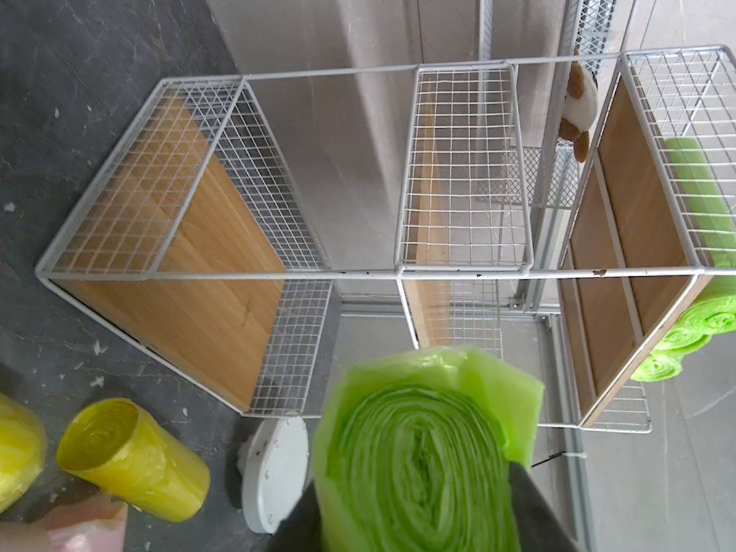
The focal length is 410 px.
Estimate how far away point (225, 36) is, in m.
0.494
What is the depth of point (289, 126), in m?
0.598
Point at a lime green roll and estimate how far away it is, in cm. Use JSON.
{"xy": [429, 417], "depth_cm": 8.5}
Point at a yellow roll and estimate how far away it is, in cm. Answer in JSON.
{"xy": [118, 448], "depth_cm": 28.0}
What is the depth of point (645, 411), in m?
0.782
